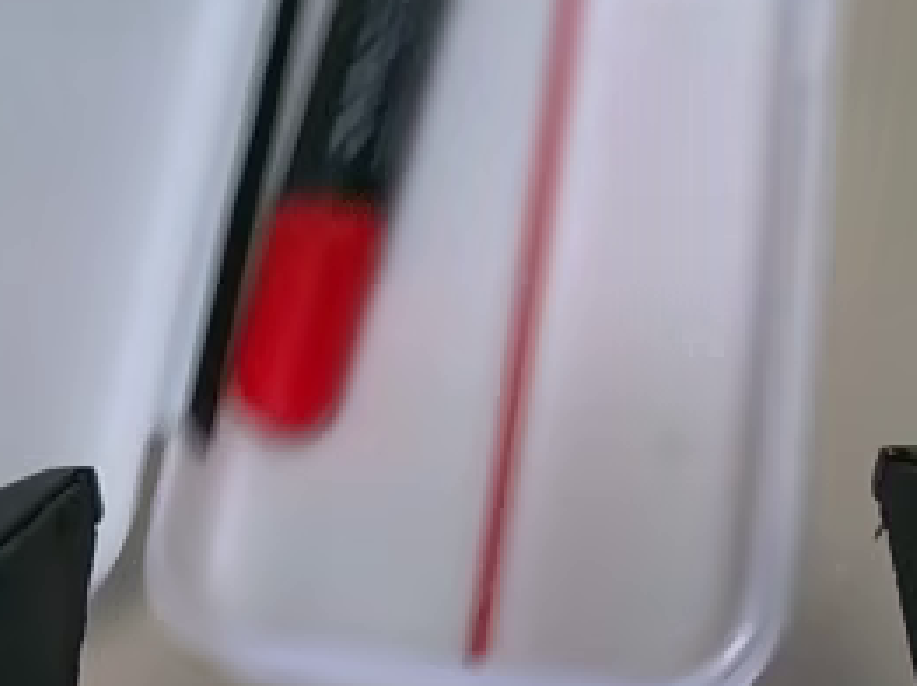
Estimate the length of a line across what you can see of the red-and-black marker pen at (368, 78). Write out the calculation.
Physical size ≈ 1.6 cm
Edge pixels: (319, 65), (420, 92)
Size in pixels = √((420 - 319)² + (92 - 65)²) = 105 px
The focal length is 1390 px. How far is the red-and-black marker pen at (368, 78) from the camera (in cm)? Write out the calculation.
Distance from the camera = focal length × physical size / size in pixels = 1390 × 1.6 / 105 = 21.2 cm
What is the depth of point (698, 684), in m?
0.176
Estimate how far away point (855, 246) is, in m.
0.198
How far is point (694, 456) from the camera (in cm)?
19.0
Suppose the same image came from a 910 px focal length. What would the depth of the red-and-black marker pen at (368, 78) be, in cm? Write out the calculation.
Distance from the camera = focal length × physical size / size in pixels = 910 × 1.6 / 105 = 13.9 cm
